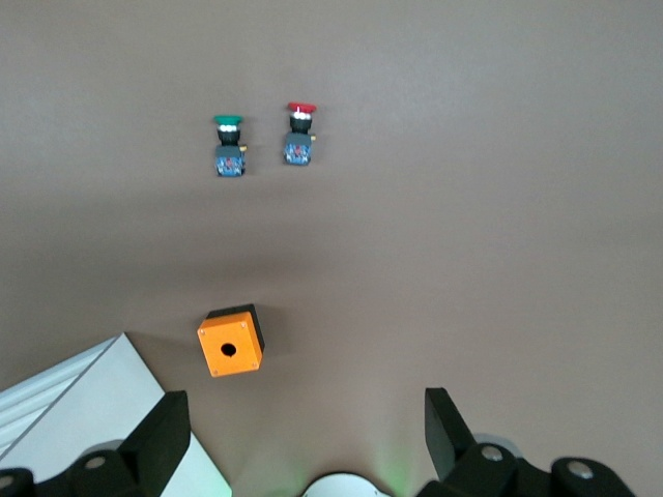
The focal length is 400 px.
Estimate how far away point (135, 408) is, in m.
0.576
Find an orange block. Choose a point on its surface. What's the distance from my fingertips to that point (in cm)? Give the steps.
Where the fingertips would meet: at (307, 396), depth ≈ 16.4 cm
Orange block: at (229, 333), depth ≈ 56.8 cm
Forward = object depth − fingertip depth = 56.8 − 16.4 = 40.4 cm
Right of the fingertips ≈ -13.7 cm
Down from the fingertips ≈ 5.9 cm
Total distance = √(forward² + right² + down²) = √(40.4² + (-13.7)² + 5.9²) = 43.1 cm
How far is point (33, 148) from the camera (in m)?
0.549
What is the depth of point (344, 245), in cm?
59.7
